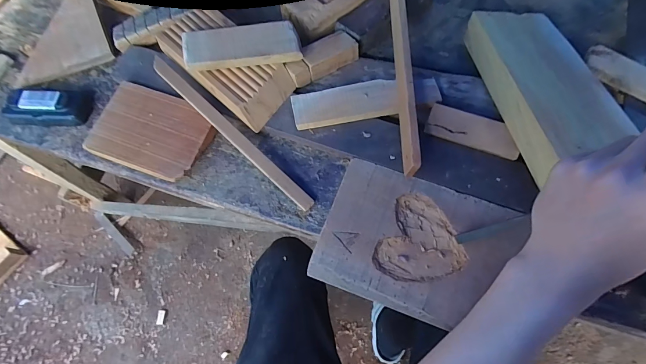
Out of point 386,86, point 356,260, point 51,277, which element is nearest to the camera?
point 356,260

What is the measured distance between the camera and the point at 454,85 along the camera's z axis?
0.453m

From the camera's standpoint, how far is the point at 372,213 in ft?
1.321

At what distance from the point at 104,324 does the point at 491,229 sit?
3.608 ft

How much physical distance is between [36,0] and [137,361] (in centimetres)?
90.2

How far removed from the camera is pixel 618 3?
515mm

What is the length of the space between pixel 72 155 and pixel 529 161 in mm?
566

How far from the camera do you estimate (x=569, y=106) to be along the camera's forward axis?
37.0 centimetres

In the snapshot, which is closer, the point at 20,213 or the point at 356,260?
the point at 356,260

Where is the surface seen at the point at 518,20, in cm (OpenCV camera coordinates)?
(26.0, -21.5, 45.5)

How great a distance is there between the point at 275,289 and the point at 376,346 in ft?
1.738

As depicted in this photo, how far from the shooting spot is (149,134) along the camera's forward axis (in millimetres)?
443

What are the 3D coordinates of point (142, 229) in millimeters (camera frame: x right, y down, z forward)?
(-587, 154, 1111)

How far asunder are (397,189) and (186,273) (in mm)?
883

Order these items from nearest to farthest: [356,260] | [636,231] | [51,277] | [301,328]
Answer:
[636,231] → [356,260] → [301,328] → [51,277]

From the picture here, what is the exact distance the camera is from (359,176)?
418mm

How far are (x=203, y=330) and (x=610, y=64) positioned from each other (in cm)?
108.5

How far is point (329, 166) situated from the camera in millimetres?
441

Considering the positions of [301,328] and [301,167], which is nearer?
[301,167]

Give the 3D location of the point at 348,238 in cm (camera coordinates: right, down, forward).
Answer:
(3.0, 6.5, 39.4)

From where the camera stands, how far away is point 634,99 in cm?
42.0

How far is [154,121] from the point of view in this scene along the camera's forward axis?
0.448 metres
